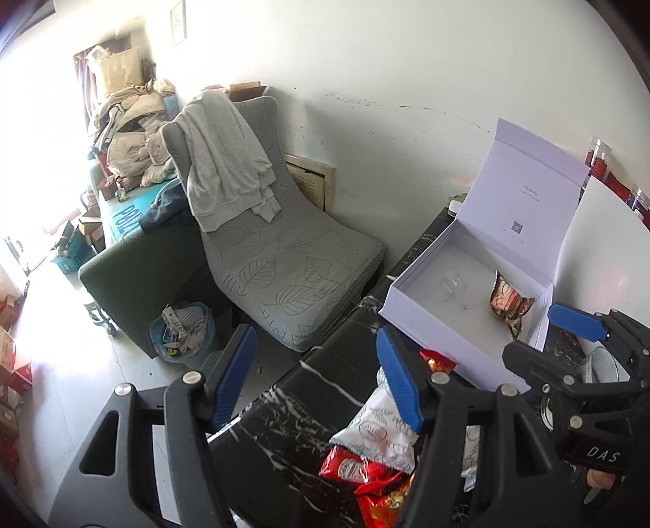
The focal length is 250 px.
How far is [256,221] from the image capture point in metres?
0.830

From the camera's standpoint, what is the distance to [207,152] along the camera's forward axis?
644mm

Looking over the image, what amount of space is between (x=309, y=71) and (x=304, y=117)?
0.624 feet

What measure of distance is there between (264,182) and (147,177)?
1.213 metres

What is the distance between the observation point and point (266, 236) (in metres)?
0.832

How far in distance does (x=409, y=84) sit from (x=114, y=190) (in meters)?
1.987

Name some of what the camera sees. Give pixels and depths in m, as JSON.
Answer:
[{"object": "grey leaf-pattern chair", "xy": [284, 260], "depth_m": 0.799}, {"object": "black marble table", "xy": [309, 402], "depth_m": 0.245}, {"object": "grey garment", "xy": [228, 163], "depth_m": 0.706}, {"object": "blue bag", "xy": [183, 329], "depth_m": 0.802}, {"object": "brown snack packet", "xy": [510, 305], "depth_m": 0.269}, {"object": "open white box", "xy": [427, 321], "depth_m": 0.264}]

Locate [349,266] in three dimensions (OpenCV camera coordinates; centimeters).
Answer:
(10.3, 2.0, 79.7)

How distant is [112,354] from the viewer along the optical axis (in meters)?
0.960

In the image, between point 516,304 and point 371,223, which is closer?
point 516,304

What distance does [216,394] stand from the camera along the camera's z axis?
0.067 m

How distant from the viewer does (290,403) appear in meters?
0.244

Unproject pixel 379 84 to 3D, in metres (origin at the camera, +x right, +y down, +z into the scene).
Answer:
(0.180, -0.507, 0.571)

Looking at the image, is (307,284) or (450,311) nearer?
(450,311)

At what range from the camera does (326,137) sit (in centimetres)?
82.5

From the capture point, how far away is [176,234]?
2.507ft

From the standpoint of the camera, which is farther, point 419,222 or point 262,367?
point 262,367

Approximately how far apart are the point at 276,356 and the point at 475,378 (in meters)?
0.927
